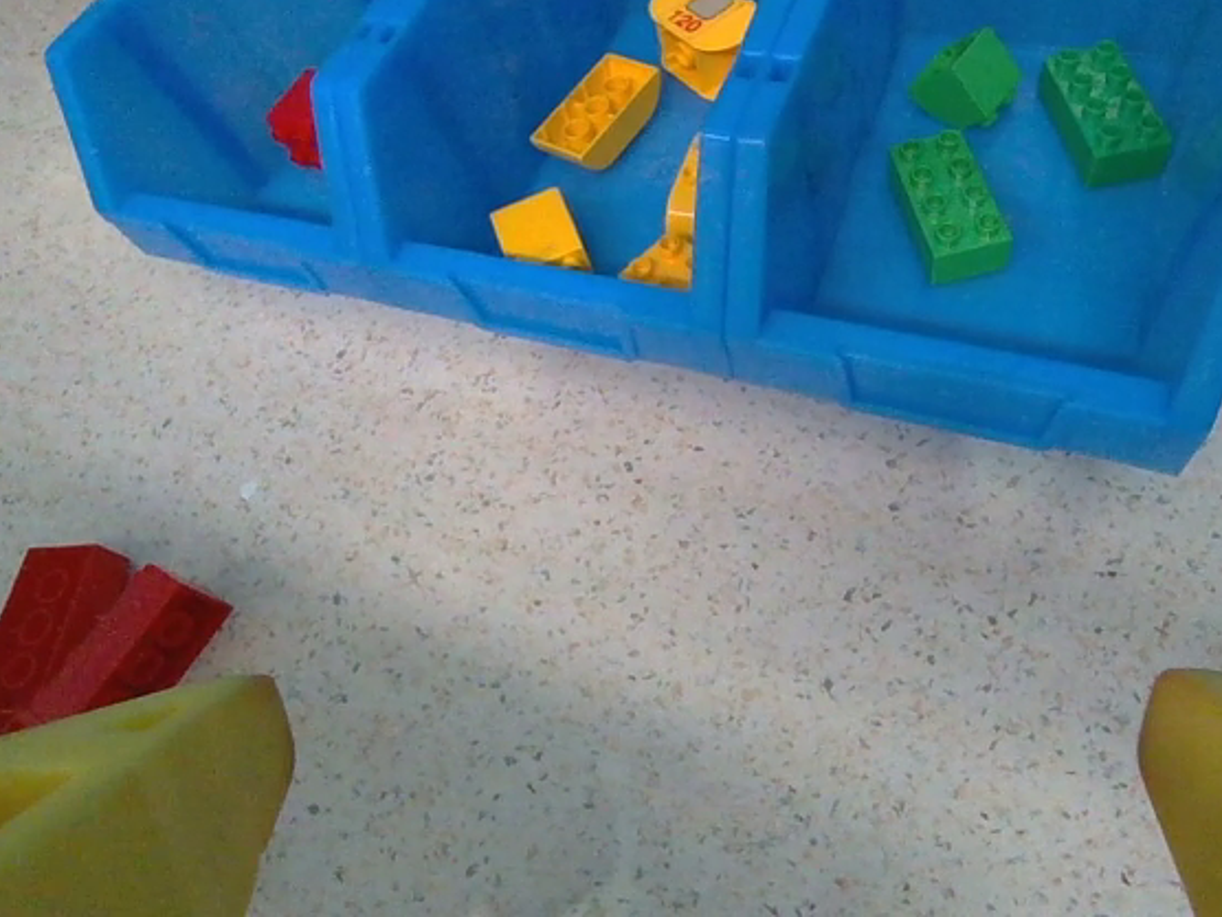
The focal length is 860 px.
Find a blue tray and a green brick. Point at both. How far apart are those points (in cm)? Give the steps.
Blue tray: pixel (449, 3), depth ≈ 34.1 cm
Green brick: pixel (963, 236), depth ≈ 33.7 cm
Offset across the image ≈ 22.4 cm
Depth offset = 34.1 - 33.7 = 0.4 cm
Total distance = √(offset across the image² + depth offset²) = √(22.4² + 0.4²) = 22.4 cm
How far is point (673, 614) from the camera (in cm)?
30.7
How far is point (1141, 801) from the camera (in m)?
0.254
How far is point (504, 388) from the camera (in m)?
0.368
